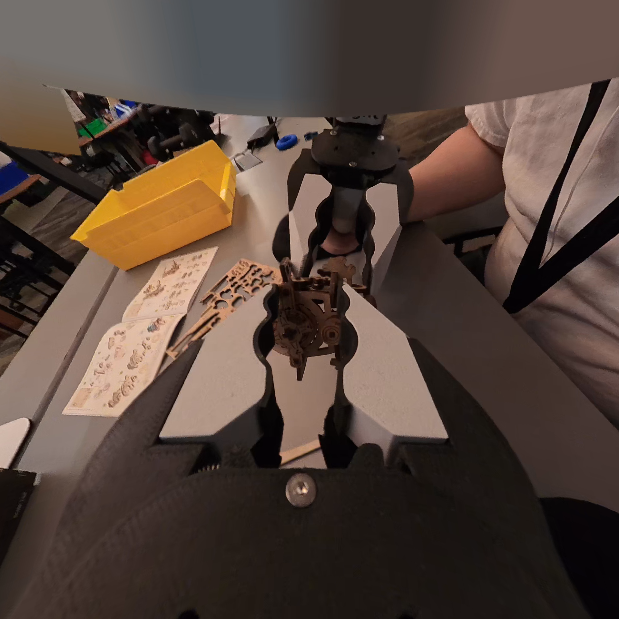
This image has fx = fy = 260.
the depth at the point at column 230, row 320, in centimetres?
roughly 10.4 centimetres
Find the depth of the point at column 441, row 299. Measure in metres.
roughly 0.262 metres
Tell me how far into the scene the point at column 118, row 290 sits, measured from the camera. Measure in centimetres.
roughly 52.1 centimetres
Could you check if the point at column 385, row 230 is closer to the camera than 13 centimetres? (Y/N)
N
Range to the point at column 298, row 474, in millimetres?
roughly 53 millimetres
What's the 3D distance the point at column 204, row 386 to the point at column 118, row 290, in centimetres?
roughly 57.1 centimetres
